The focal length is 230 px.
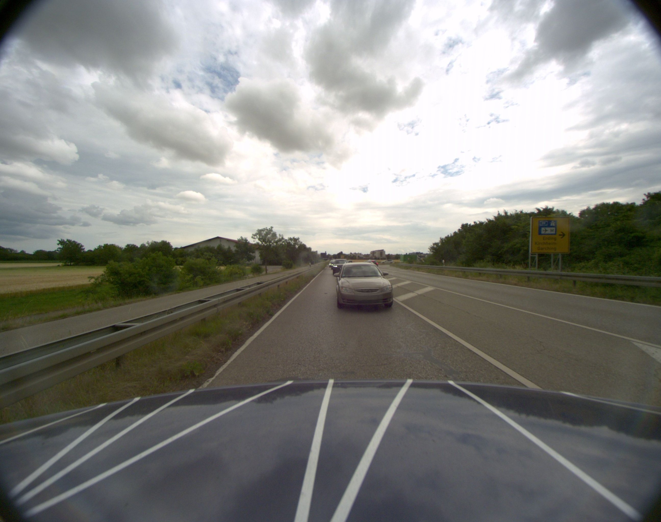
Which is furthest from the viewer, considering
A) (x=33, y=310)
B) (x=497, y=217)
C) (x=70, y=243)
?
(x=70, y=243)

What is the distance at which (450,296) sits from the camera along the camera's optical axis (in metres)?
9.78

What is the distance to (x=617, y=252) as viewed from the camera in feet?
50.5

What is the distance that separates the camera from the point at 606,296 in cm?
786

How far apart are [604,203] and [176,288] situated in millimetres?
43047

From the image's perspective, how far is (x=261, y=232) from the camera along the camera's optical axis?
32.3m

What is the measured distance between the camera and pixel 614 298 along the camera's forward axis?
7667 millimetres

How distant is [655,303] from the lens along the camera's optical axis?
6.73 metres

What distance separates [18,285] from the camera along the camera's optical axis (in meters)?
21.6

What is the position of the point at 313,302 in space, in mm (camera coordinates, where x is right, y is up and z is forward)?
(-720, -1549, 9170)

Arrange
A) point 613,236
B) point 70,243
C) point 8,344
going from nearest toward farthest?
point 8,344 < point 613,236 < point 70,243

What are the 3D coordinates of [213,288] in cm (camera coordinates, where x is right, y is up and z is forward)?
(-777, -166, 1519)

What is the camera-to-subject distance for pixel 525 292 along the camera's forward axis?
10.2m

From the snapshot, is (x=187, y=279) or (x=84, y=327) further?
(x=187, y=279)

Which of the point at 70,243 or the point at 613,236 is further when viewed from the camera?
the point at 70,243

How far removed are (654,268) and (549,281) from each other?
906 centimetres

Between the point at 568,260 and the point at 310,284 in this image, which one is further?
the point at 568,260

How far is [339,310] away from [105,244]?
91.4m

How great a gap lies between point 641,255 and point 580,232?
8590 mm

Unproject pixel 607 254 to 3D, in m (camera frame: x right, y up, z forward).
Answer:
(18.49, 0.59, 15.55)

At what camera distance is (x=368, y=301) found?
6.77 meters

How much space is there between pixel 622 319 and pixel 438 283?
8755mm

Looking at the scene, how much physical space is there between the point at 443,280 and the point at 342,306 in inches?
469
